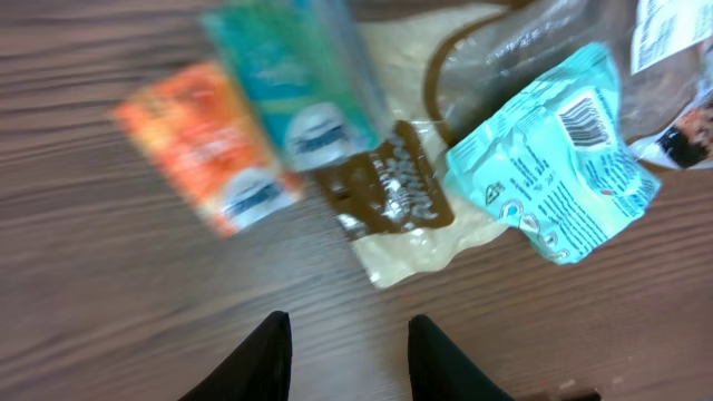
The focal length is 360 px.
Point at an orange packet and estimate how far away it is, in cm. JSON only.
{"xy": [212, 145], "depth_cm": 15.5}
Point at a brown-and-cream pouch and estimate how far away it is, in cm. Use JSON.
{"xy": [389, 201], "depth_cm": 19.0}
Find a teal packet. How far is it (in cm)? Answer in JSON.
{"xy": [301, 77], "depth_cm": 13.7}
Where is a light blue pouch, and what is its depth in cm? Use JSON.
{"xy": [557, 167], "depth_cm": 16.2}
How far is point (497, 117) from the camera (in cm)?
14.5
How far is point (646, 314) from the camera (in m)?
0.292
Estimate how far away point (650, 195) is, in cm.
18.5
